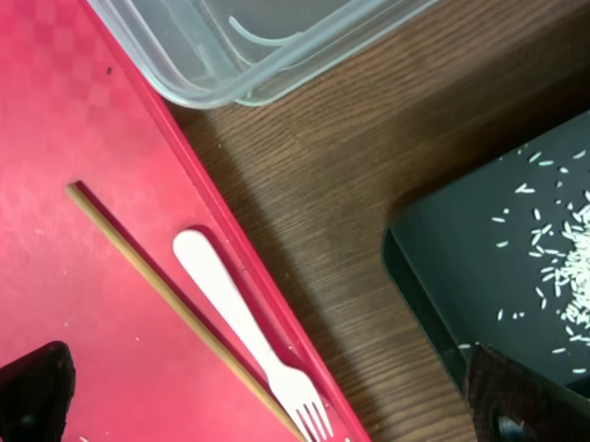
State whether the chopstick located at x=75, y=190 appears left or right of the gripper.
Left, I think.
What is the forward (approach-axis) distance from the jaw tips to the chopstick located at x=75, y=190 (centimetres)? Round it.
About 16 centimetres, forward only.
